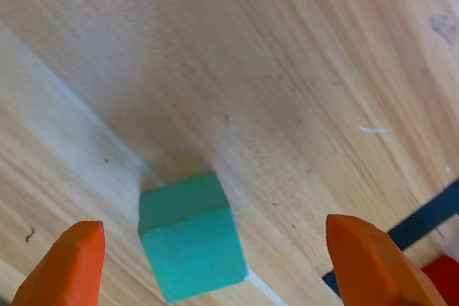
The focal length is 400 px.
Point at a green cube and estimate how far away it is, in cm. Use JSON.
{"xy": [190, 235], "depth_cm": 16.9}
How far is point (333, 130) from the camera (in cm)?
19.8
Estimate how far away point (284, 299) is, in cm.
24.2
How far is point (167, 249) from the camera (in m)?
0.171
